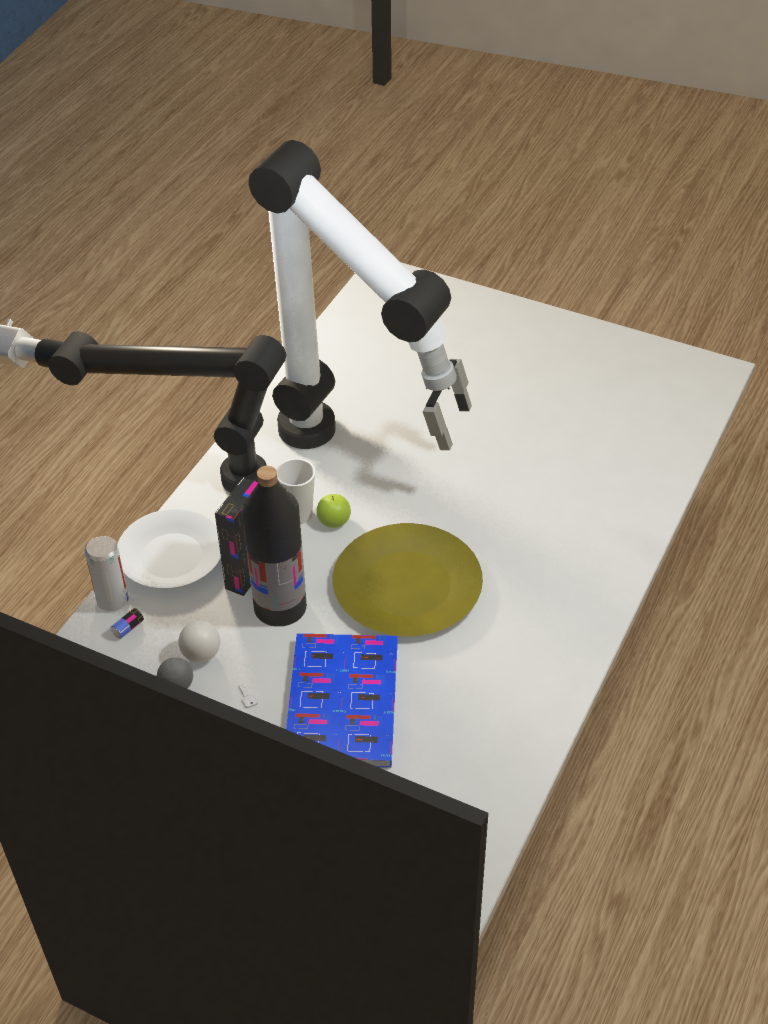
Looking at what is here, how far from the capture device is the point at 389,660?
7.451ft

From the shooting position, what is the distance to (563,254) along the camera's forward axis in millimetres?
4533

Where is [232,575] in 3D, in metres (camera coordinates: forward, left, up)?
(2.365, 0.250, -0.105)

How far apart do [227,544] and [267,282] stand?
7.463 feet

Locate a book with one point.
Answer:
[345,693]

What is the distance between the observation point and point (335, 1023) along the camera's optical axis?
227.8 centimetres

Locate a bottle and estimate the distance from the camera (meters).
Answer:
(274, 551), 2.215 meters

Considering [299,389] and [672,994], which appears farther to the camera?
[672,994]

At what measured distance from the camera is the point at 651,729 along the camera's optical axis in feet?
10.75

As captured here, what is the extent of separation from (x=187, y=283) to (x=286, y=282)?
213.5 centimetres

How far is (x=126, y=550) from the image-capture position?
8.021 feet

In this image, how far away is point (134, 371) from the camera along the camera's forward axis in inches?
95.04

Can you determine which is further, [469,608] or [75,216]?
[75,216]

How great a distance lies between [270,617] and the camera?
233.2 centimetres

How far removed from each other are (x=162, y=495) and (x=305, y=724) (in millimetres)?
1733

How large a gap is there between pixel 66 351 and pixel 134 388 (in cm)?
169.9

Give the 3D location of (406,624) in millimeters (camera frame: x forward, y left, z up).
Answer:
(2332, -37, -183)

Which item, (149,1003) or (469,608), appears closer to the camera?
(469,608)

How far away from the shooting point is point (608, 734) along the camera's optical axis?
327.0cm
